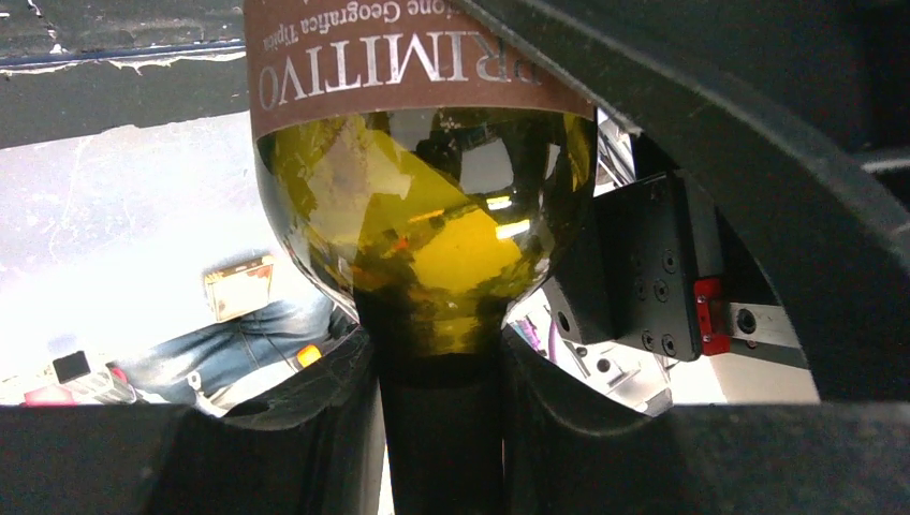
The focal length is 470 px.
sideways offset of the bottle from fingertips (mm): 1 to the left
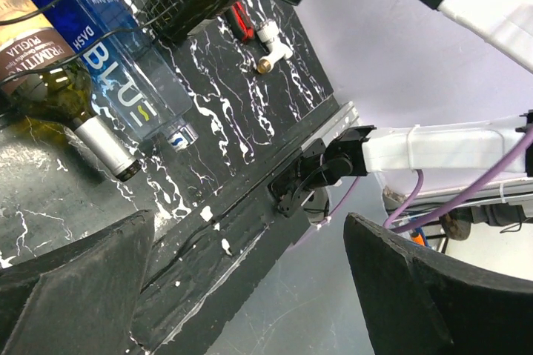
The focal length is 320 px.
sideways offset of the bottle at 10,49 from fingertips (mm): 197 to the left
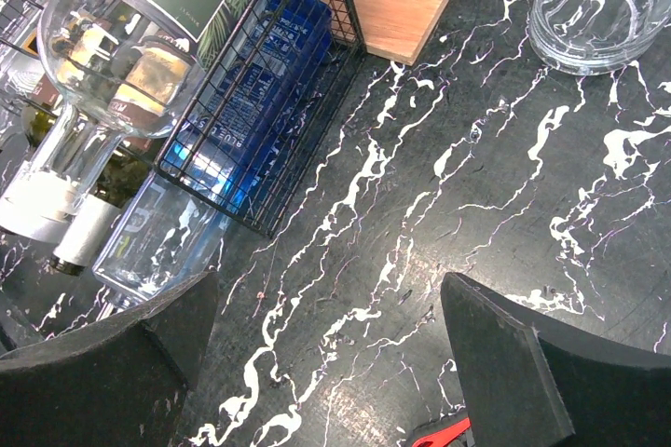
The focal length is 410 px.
sideways offset of the wine bottle at 13,70 from fingertips (mm): 308 to the left
